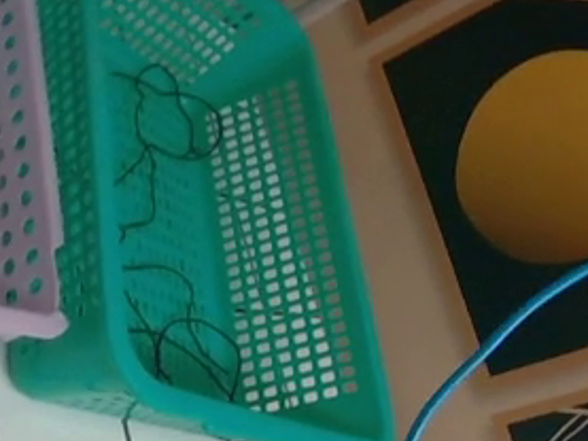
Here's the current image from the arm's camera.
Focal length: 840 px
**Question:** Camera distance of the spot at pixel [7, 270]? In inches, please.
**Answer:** ~14.7 inches.

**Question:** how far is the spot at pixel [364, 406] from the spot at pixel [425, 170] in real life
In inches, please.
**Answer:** ~12.2 inches.

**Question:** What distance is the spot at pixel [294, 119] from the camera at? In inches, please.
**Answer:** ~25.5 inches.

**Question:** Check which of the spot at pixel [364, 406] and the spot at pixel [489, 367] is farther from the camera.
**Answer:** The spot at pixel [489, 367].

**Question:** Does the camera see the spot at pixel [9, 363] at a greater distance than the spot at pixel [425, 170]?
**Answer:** Nope.

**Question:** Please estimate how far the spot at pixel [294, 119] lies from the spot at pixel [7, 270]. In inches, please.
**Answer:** ~12.6 inches.

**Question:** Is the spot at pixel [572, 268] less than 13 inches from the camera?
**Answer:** Nope.

